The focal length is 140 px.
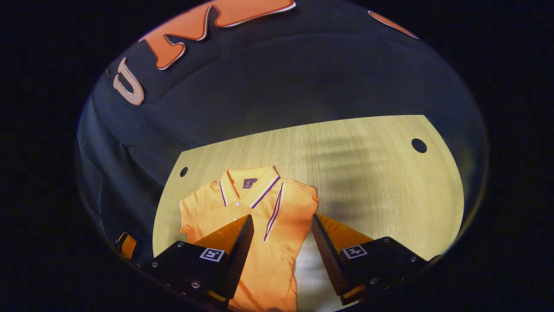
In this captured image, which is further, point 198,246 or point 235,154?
point 235,154

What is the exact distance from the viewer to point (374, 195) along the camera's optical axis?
0.21m

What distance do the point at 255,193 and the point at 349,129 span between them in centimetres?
30.6

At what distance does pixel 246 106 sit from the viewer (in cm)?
34.3

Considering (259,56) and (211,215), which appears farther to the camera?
(211,215)

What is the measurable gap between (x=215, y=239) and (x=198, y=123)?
1.479 feet

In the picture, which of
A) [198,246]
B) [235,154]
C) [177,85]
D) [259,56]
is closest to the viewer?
[198,246]

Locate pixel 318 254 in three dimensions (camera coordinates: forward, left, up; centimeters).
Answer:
(18.5, -7.2, -18.9)

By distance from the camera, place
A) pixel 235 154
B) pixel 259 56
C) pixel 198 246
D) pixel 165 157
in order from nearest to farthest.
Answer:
pixel 198 246 → pixel 259 56 → pixel 235 154 → pixel 165 157

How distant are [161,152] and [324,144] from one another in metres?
0.72

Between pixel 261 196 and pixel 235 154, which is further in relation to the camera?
pixel 235 154

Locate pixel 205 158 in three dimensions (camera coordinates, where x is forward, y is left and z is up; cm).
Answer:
(47.3, 27.0, 0.6)

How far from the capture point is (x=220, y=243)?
0.08 meters

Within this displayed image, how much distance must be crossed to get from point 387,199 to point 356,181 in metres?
0.08

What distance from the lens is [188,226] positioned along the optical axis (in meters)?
0.30

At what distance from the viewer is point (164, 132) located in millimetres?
453

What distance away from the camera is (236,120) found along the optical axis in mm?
399

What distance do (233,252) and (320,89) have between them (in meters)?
0.35

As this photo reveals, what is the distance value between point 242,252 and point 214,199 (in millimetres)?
286

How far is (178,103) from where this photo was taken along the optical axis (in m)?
0.32

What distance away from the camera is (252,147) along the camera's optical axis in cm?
41.8

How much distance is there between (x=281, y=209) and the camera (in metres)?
0.26

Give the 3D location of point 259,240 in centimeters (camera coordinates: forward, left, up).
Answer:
(23.2, 3.5, -18.0)
